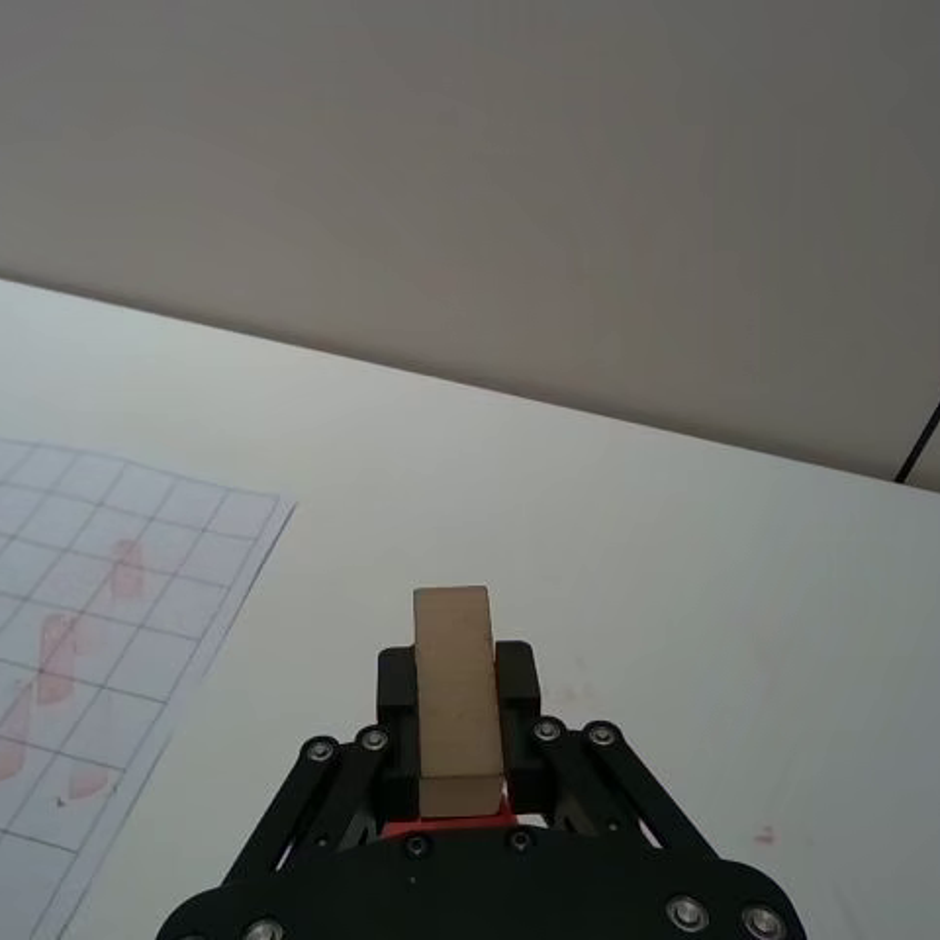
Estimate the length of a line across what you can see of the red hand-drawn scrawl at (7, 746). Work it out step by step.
Actual size ≈ 3.1 cm
Endpoints: (2, 780), (15, 697)
Size in pixels = √((15 − 2)² + (780 − 697)²) = 84 px
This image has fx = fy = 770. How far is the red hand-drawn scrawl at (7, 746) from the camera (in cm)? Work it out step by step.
Distance from the camera = focal length × actual size ÷ size in pixels = 770 × 3.1 ÷ 84 = 28.4 cm
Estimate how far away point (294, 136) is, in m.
0.41
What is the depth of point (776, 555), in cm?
37.1
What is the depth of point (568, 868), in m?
0.10
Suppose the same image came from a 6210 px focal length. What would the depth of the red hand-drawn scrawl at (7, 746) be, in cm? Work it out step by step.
Distance from the camera = focal length × actual size ÷ size in pixels = 6210 × 3.1 ÷ 84 = 229.2 cm
